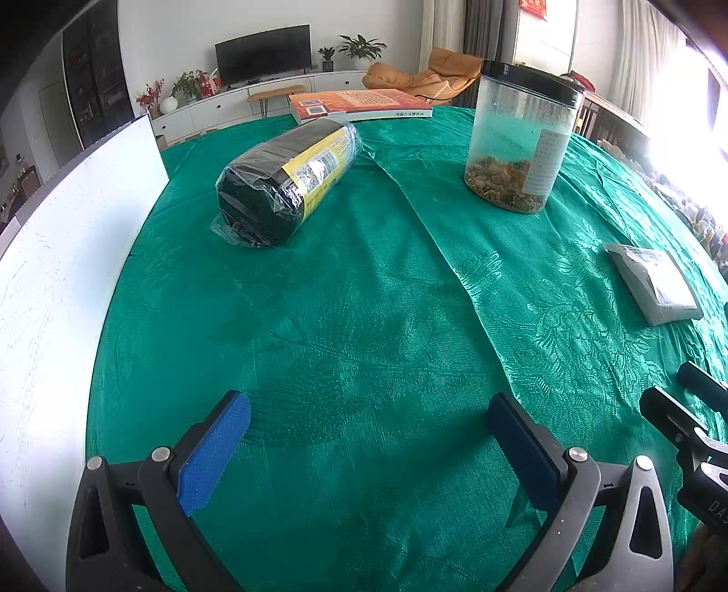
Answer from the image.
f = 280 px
How far into the scene is the yellow label, counting from the camera, in inches? approx. 6 inches
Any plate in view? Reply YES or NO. NO
What's the camera depth reading for the orange book, in inches? approx. 13 inches
Could you estimate how far the spot at x=397, y=502 is from the camera, in inches? approx. 3 inches
